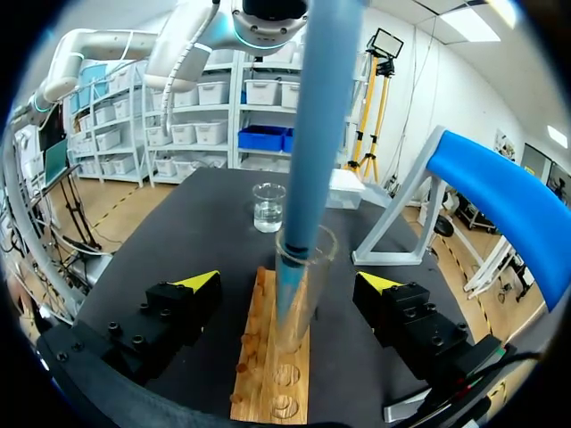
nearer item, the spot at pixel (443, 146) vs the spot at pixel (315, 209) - The spot at pixel (315, 209)
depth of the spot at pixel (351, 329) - 21.4 centimetres
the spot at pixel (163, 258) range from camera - 27.9 centimetres
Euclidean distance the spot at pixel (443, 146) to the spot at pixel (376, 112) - 219.2 centimetres
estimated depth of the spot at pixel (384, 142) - 209.1 centimetres
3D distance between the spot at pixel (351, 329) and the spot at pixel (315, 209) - 23.5 centimetres
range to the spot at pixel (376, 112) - 189.8 centimetres
